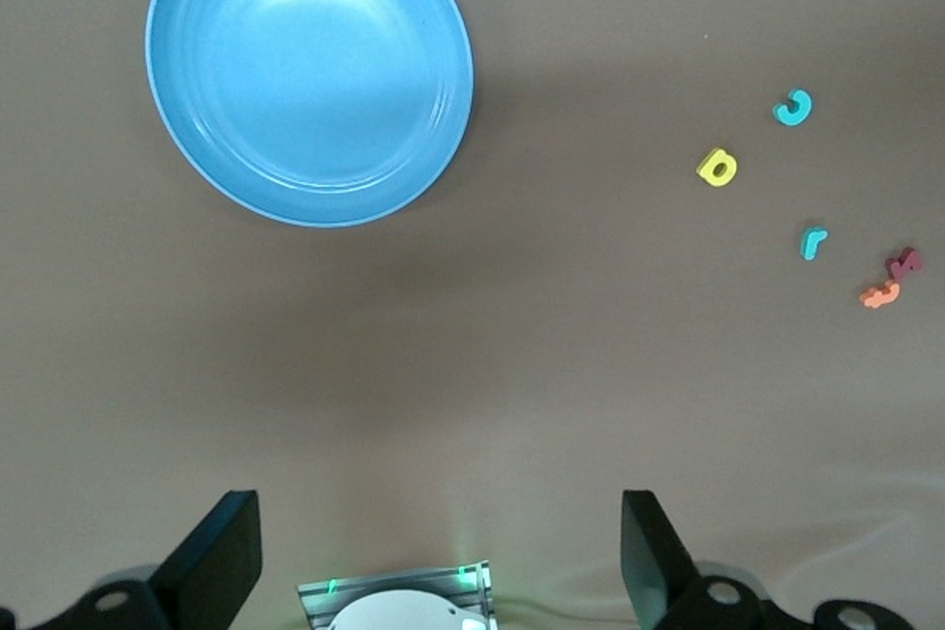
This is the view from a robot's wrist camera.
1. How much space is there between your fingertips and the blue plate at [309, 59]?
13 inches
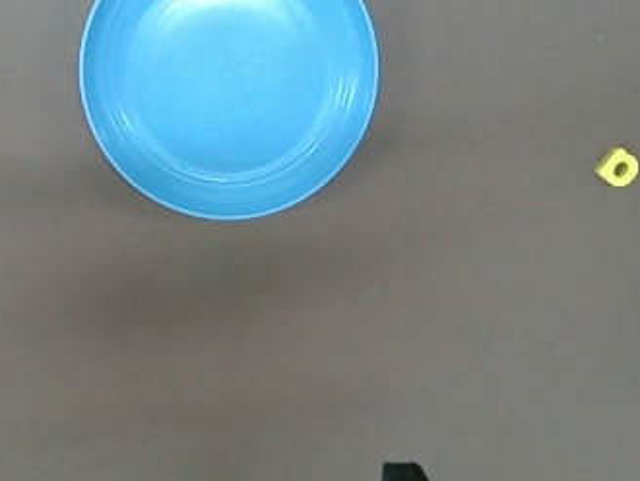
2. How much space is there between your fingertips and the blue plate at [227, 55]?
15 inches
